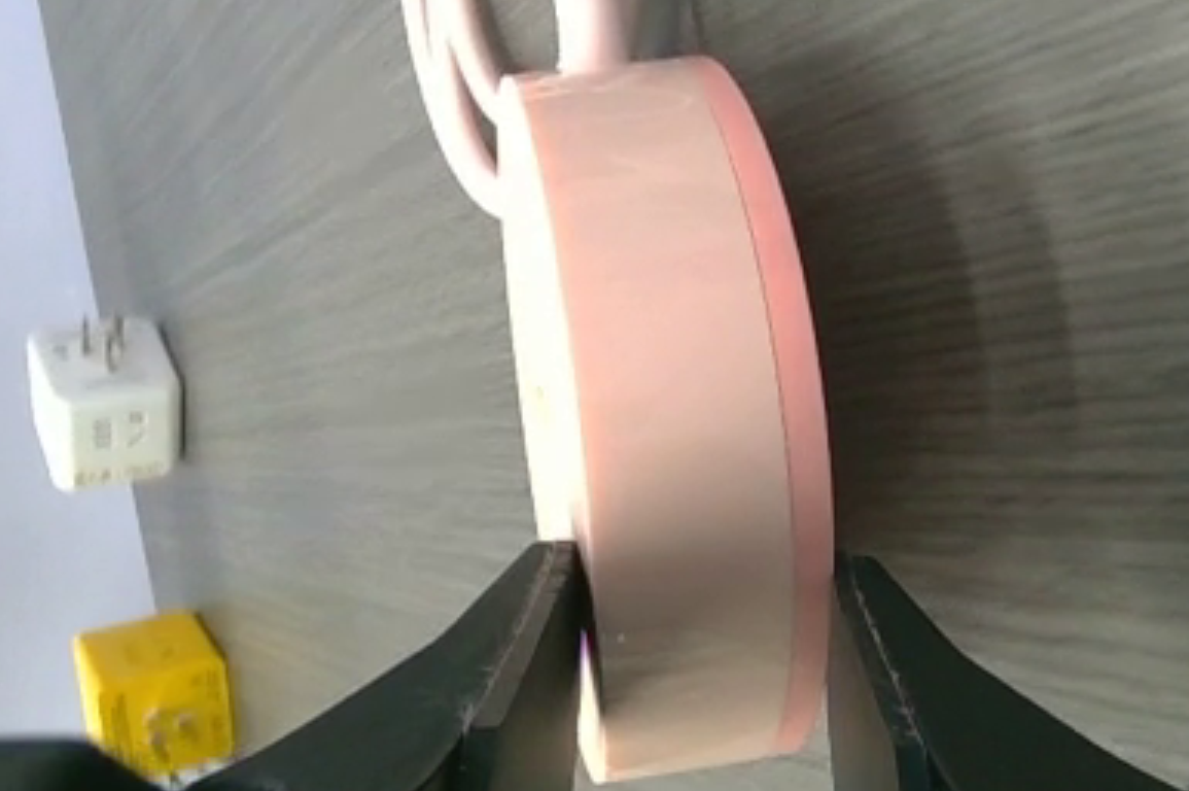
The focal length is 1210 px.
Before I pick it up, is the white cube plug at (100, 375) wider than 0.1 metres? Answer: nope
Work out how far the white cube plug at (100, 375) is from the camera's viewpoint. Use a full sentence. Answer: The white cube plug at (100, 375) is at a depth of 21.6 inches.
